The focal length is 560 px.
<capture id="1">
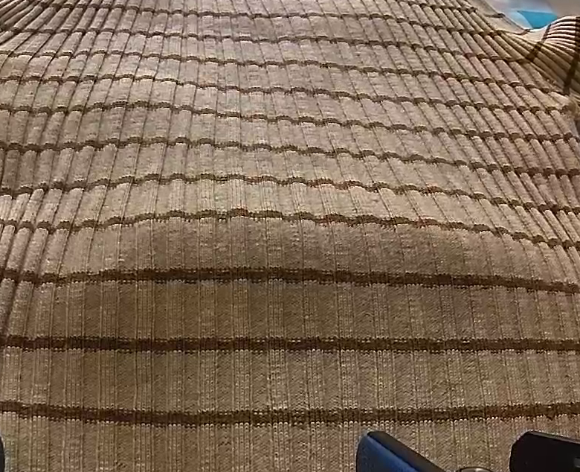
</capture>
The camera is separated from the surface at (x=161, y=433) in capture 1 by 7.0 inches.
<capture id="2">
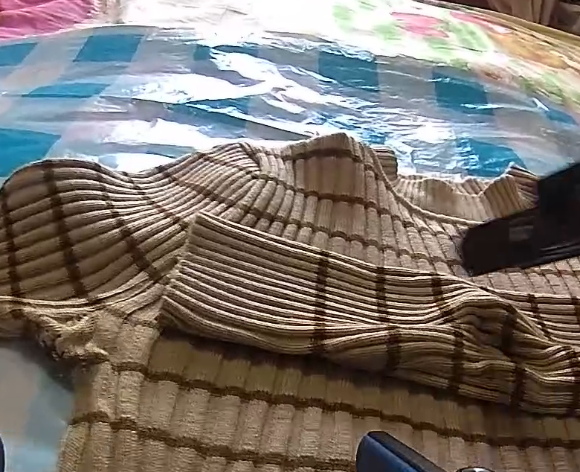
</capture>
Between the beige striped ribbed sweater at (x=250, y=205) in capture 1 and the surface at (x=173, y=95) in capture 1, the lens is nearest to the beige striped ribbed sweater at (x=250, y=205) in capture 1.
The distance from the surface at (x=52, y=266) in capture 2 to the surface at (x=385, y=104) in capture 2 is 13.4 inches.
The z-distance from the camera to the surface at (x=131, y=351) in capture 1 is 7.6 inches.
